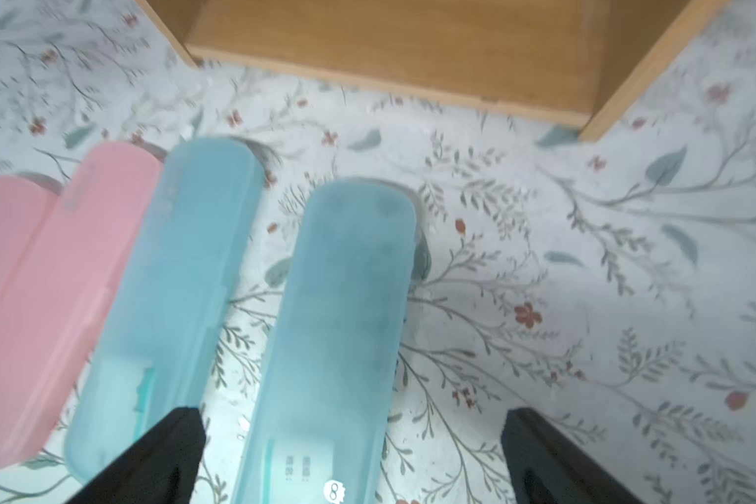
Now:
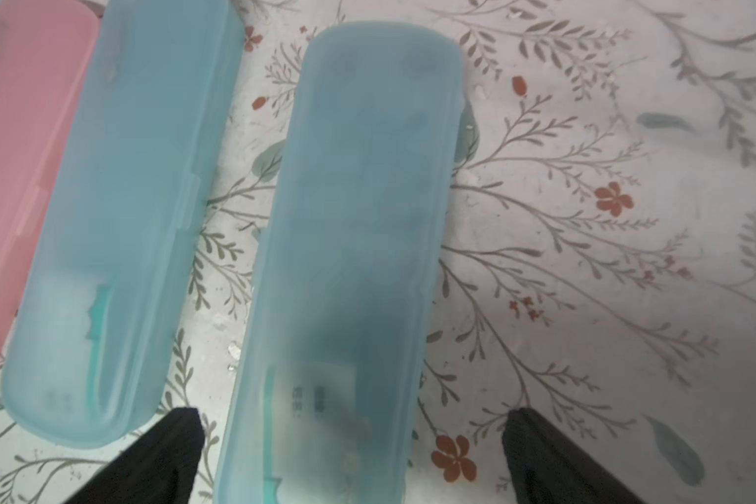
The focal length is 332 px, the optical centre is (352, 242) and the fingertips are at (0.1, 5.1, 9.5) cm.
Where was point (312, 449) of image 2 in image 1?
out of view
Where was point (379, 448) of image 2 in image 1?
out of view
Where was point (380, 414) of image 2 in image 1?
[352, 479]
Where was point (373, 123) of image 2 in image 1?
[354, 249]
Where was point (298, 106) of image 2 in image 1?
[301, 236]
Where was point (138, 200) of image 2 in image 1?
[181, 304]
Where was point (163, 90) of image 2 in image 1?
[204, 222]
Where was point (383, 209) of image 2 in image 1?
[359, 315]
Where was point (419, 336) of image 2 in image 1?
[384, 415]
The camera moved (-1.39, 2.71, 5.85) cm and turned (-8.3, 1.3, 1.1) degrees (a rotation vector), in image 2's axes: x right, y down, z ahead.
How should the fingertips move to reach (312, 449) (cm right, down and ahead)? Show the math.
Match in image 1: out of view, so can't triangulate
Depth ≈ 13.1 cm
Right of the camera ≈ -1.6 cm
Down from the camera ≈ 7.6 cm
Offset = (right, down, depth) - fingertips = (-1.6, 7.6, 13.1) - (0.1, 5.1, 9.5) = (-1.7, 2.5, 3.6) cm
Between the fingers? no
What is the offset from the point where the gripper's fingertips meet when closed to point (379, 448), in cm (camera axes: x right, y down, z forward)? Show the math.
Match in image 1: out of view, so can't triangulate
Depth ≈ 12.8 cm
Right of the camera ≈ 1.1 cm
Down from the camera ≈ 7.4 cm
Offset = (right, down, depth) - fingertips = (1.1, 7.4, 12.8) - (0.1, 5.1, 9.5) = (1.0, 2.3, 3.3) cm
Between the fingers? no
